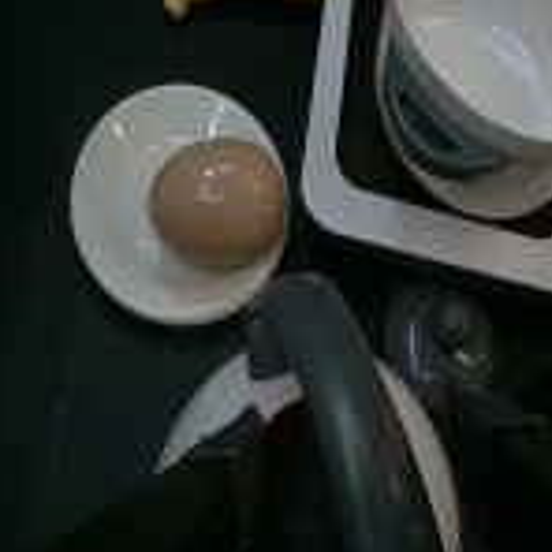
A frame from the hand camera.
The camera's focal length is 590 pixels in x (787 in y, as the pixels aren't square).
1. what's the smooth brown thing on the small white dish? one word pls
egg
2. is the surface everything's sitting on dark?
yes, it's dark
3. Which is closest to the camera between the surface at (13, 72) and the surface at (203, 240)?
the surface at (203, 240)
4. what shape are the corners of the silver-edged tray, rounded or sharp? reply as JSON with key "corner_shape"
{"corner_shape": "rounded"}
5. i need the depth for the surface at (124, 285)
No need to be exact.
~31 centimeters
6. What distance is the egg near (221, 203) from the camera at? No need to be exact.
~29 centimeters
